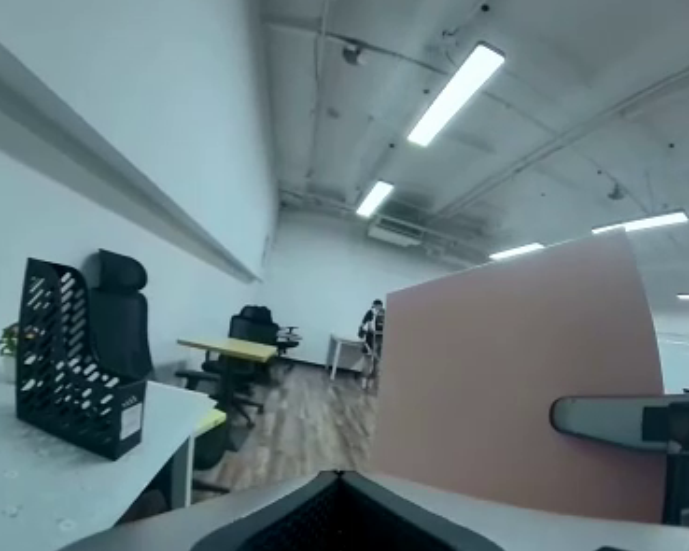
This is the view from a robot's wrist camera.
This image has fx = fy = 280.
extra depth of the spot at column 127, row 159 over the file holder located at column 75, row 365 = 18.6 in
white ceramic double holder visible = no
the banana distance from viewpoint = not in this picture
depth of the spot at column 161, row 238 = 60.7 in
